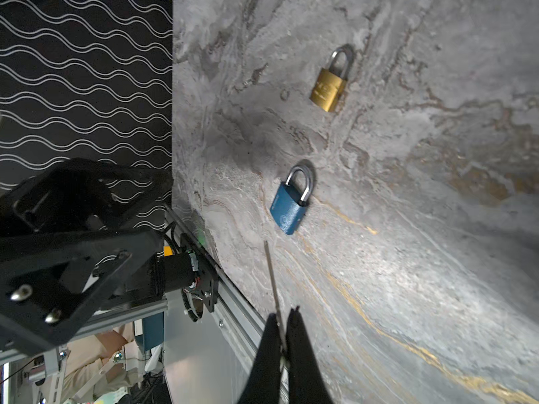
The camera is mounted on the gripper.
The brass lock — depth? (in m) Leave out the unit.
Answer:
0.173
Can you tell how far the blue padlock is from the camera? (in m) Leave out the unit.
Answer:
0.210
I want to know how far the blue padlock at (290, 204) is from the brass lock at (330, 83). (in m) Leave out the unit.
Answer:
0.100
